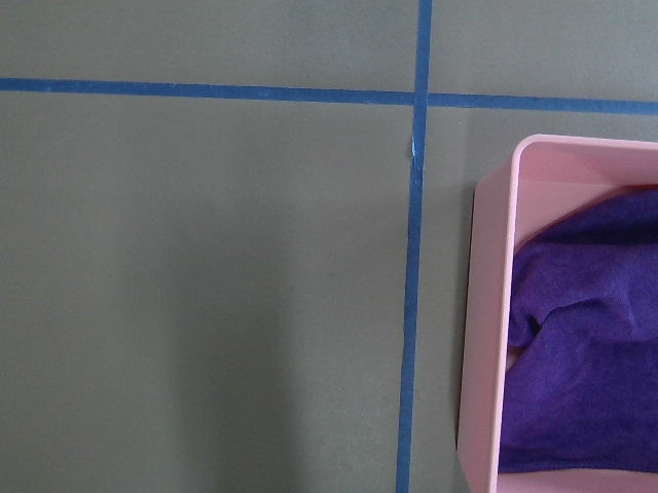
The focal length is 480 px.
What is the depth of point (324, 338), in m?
0.370
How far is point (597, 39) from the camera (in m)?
0.364
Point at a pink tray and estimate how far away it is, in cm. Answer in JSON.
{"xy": [556, 175], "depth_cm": 34.2}
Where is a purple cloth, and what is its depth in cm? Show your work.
Pixel: (581, 385)
Opposite edges: (578, 213), (578, 467)
Apparent size = 467 - 213 = 254 px
True size ≈ 19.7 cm
Depth = focal length * true size / apparent size = 480 * 19.7 / 254 = 37.2 cm
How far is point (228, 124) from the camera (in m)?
0.369
